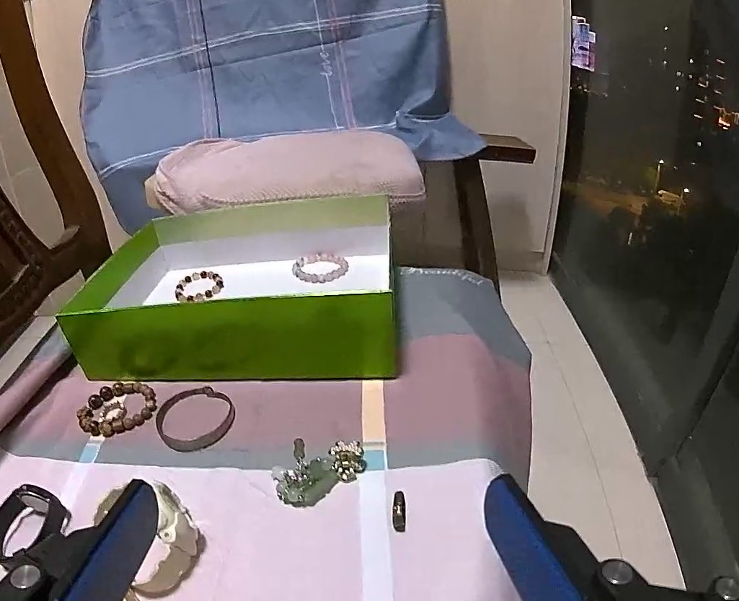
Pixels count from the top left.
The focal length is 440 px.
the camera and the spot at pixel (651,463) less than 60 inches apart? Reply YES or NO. YES
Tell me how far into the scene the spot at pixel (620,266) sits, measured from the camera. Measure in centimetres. I'd estimate 94.1 centimetres.
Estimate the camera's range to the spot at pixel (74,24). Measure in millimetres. It's roughly 918 millimetres from the lens.
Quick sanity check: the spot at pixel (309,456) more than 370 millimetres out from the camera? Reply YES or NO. NO
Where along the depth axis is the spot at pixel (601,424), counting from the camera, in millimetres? Estimated at 823 millimetres.
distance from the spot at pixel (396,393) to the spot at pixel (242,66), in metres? I'd say 0.998 metres.
